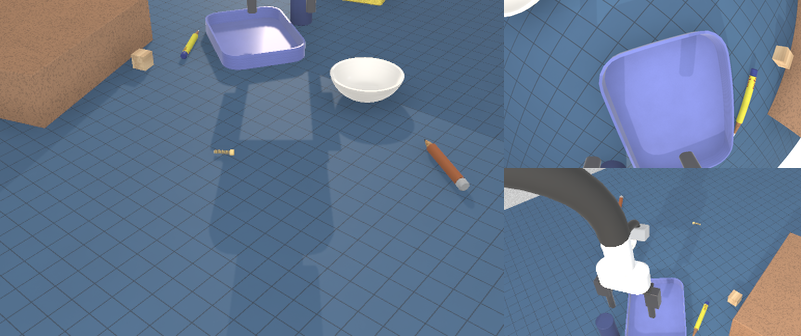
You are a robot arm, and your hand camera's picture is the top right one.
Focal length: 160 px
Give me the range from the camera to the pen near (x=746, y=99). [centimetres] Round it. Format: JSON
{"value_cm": 16}
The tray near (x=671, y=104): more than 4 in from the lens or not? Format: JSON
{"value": true}
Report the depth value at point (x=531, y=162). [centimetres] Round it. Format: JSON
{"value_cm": 14}
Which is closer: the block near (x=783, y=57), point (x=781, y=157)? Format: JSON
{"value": "block near (x=783, y=57)"}
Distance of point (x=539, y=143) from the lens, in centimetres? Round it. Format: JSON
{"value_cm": 14}
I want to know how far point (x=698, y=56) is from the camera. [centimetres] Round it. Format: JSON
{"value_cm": 14}
